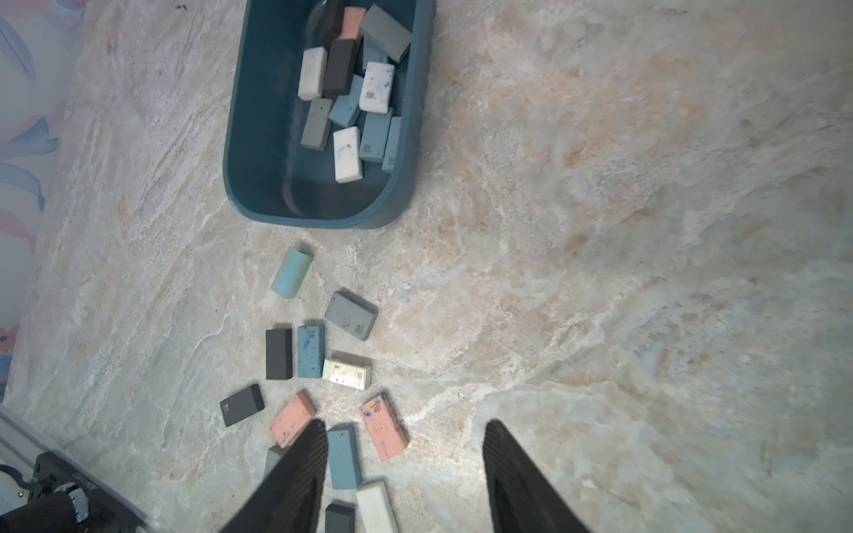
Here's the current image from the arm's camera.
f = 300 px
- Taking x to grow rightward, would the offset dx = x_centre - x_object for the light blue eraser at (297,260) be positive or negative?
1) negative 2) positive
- 2) positive
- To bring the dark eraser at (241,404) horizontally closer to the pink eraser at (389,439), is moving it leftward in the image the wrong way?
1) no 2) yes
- 2) yes
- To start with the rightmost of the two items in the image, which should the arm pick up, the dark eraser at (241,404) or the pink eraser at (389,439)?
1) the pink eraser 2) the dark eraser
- 1) the pink eraser
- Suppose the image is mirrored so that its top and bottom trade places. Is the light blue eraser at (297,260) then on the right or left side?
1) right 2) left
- 2) left
